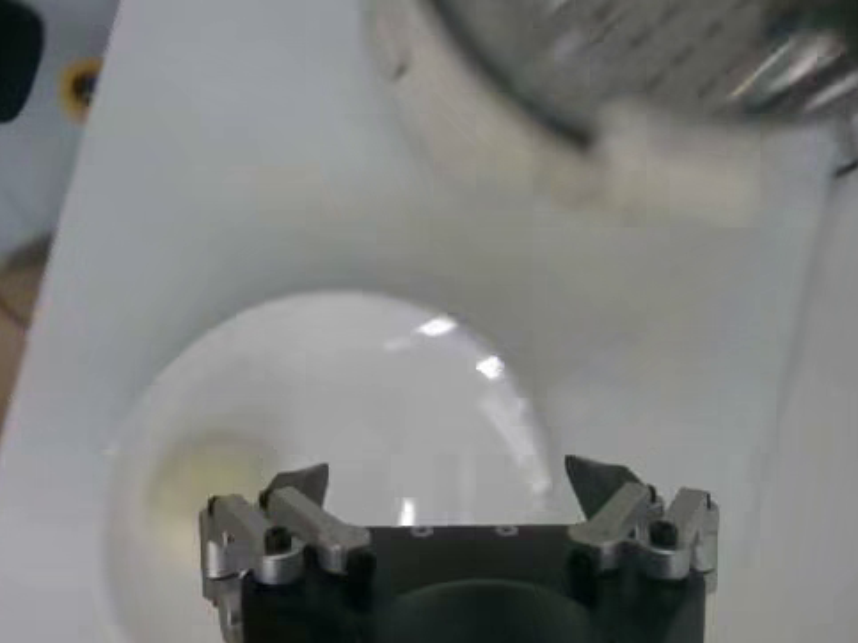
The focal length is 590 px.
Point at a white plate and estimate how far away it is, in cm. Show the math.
Pixel: (345, 381)
Opposite edges: (107, 530), (510, 375)
Size in the image = sqrt((510 - 107)^2 + (530 - 375)^2) = 432 px
Real size ≈ 29.1 cm
Distance from the camera = focal length * real size / size in the image = 590 * 29.1 / 432 = 39.7 cm
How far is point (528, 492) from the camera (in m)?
0.45
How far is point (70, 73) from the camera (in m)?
0.83
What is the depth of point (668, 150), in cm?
25.4
